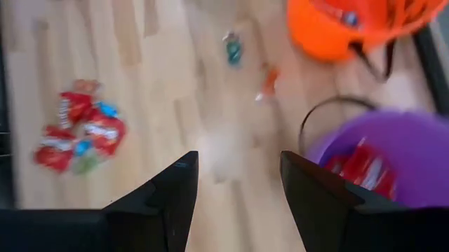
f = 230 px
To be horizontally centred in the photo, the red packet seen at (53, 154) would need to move right.
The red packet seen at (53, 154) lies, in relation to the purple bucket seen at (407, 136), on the left side of it in the image.
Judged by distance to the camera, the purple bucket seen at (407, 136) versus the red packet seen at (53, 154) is closer.
